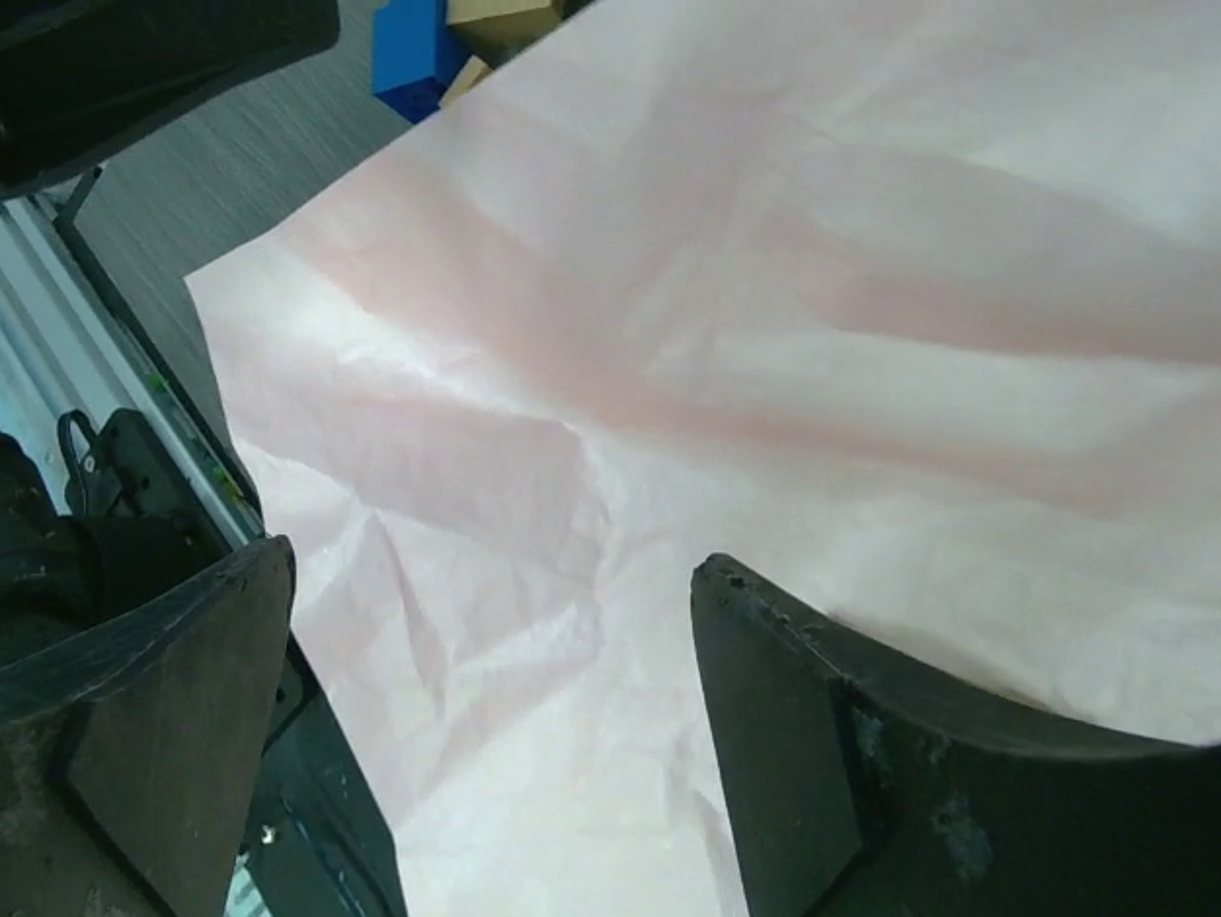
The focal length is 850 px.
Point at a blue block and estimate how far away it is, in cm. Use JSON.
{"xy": [422, 57], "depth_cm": 34.3}
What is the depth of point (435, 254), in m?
0.271
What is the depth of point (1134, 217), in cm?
15.2
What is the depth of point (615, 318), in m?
0.246
